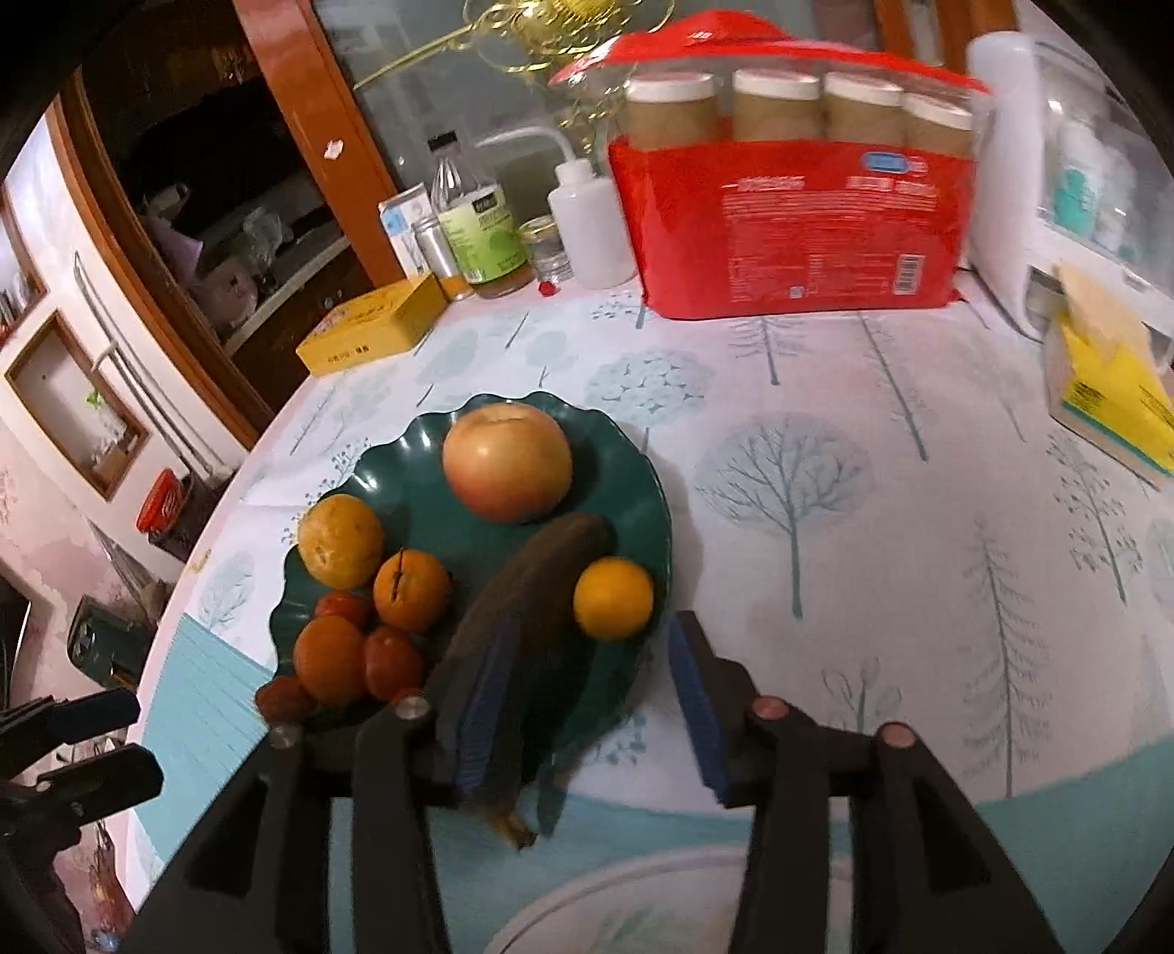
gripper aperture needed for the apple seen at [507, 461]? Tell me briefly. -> 6.4 cm or so.
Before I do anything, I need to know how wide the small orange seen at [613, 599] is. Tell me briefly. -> About 3.2 cm across.
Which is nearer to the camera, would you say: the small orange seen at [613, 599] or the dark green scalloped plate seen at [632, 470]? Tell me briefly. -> It looks like the small orange is nearer.
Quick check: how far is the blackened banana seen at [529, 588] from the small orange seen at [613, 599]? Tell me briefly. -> Somewhere around 3.2 cm.
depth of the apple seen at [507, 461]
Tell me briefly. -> Somewhere near 20.4 cm.
